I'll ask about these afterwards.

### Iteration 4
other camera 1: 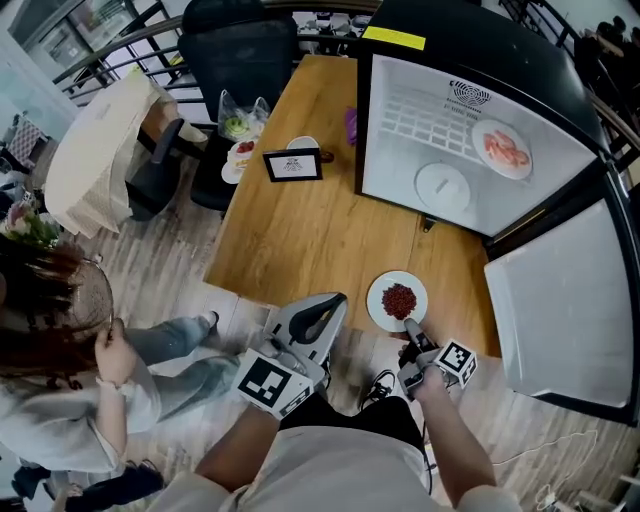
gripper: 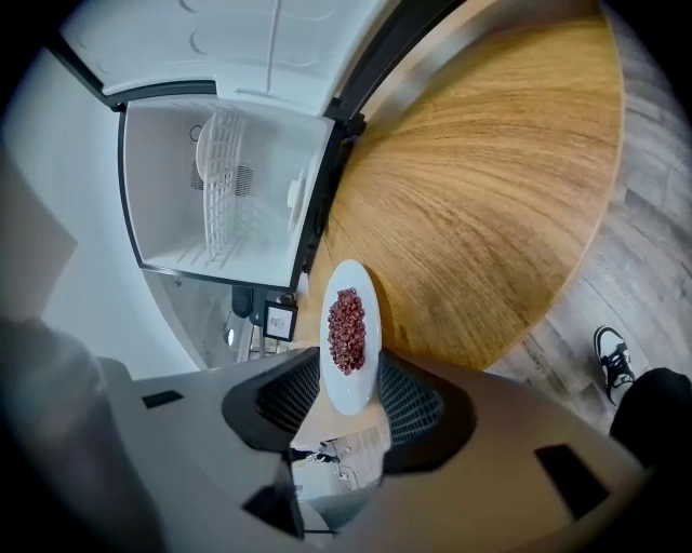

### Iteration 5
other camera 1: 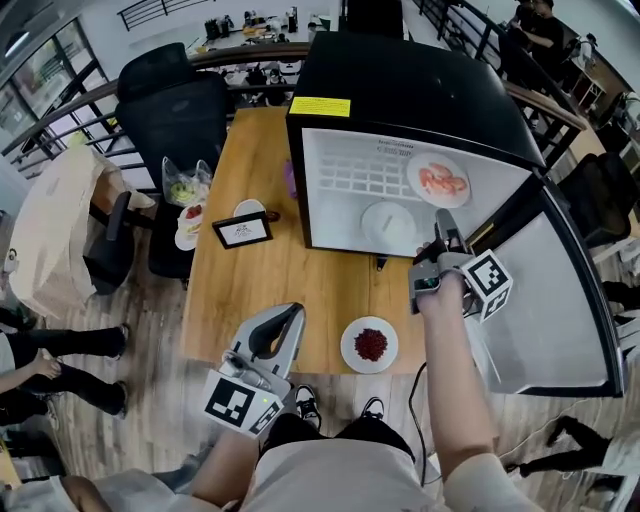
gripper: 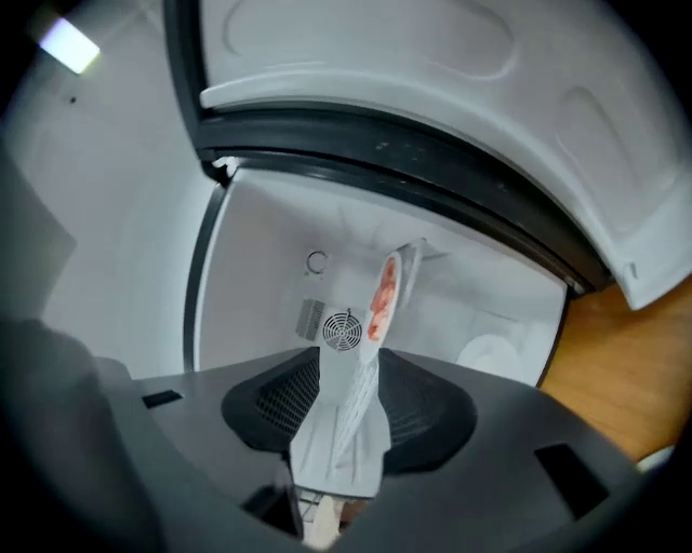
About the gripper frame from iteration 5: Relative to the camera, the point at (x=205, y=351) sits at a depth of 137 mm.
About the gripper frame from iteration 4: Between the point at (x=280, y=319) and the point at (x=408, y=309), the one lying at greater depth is the point at (x=280, y=319).
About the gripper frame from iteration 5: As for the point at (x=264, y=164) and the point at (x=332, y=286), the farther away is the point at (x=332, y=286).
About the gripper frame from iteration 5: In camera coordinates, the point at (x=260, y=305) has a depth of 230 mm.
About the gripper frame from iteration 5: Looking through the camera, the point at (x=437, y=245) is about 159 mm away.
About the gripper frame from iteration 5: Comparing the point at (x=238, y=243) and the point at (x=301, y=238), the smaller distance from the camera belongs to the point at (x=238, y=243).
